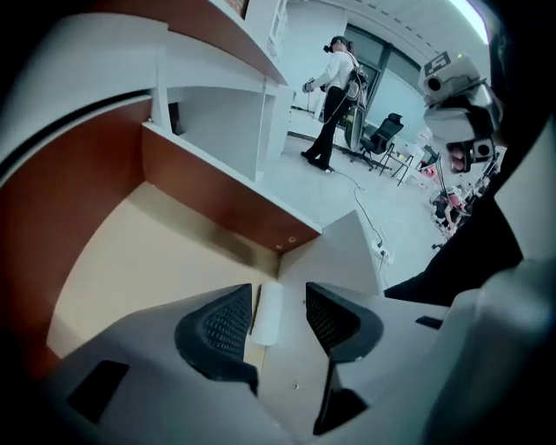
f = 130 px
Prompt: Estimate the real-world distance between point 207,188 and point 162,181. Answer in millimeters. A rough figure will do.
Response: 85

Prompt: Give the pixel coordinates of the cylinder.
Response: 266,317

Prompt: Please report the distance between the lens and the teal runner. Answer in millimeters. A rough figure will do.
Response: no teal runner in this image

